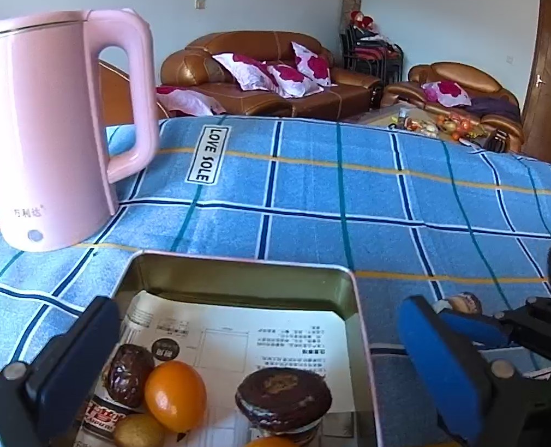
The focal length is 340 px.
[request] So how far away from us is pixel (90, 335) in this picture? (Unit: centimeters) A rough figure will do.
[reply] About 8 cm
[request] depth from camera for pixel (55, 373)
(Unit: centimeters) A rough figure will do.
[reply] About 6 cm
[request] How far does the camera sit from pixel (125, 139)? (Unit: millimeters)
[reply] About 408 mm
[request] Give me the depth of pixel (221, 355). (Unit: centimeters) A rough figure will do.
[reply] About 21 cm
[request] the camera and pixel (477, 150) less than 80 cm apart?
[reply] Yes
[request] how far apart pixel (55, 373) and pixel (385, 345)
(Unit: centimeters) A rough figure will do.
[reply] About 21 cm
